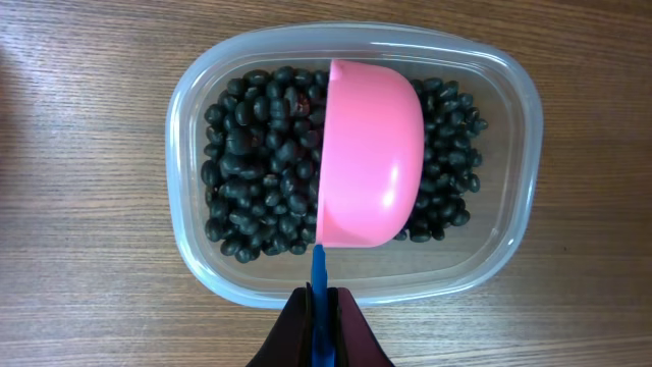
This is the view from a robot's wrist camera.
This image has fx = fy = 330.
> Looking at this photo, is pixel [338, 313] farther from the camera than pixel [275, 294]? Reply YES or NO.
NO
> What's the straight distance from pixel [196, 237] over to pixel [352, 38] (inches)? A rough figure will do.
4
> How far from the camera would you say pixel [107, 239] is (inches)? A rough figure will do.
8
> Please report the distance between the lens and pixel [352, 38]. (in inches) A rough figure will do.
5
> What's the z-distance of pixel [272, 293] from the camera (inches)? A rough figure will do.
6
> Distance from pixel [107, 239] to pixel [275, 294] (inches)? A rough figure will do.
5
> Ranking pixel [62, 253] and pixel [196, 237] by distance from the camera, which comes out farther?
pixel [62, 253]
